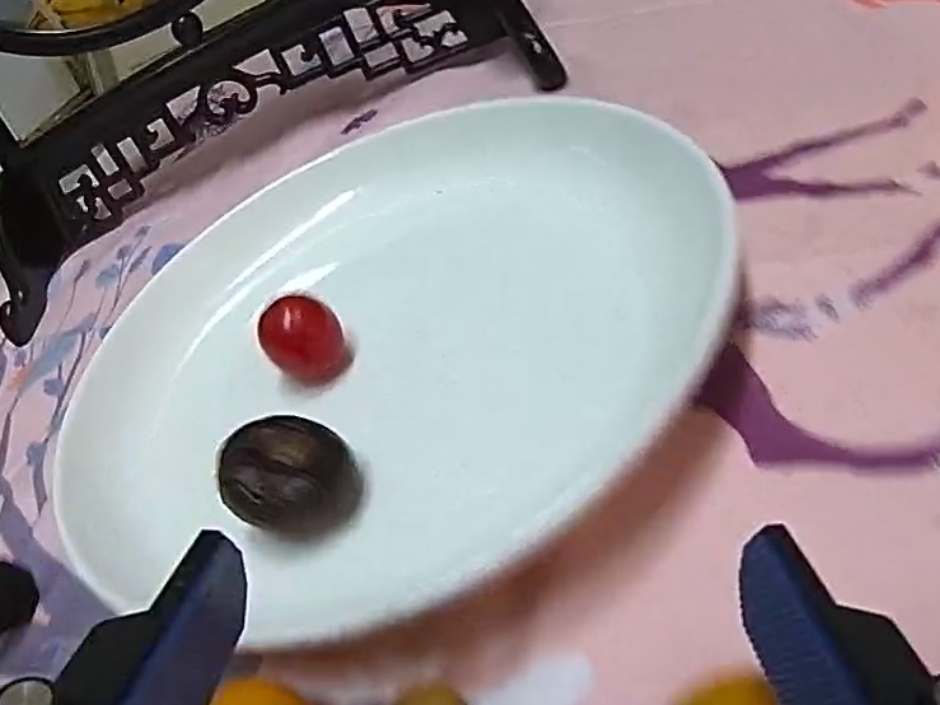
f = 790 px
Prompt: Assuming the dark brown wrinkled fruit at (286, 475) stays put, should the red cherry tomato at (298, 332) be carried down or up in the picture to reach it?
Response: Down

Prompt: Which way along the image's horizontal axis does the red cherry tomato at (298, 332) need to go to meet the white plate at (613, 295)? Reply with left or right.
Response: Right

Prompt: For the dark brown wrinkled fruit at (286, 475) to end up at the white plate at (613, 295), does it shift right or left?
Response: Right

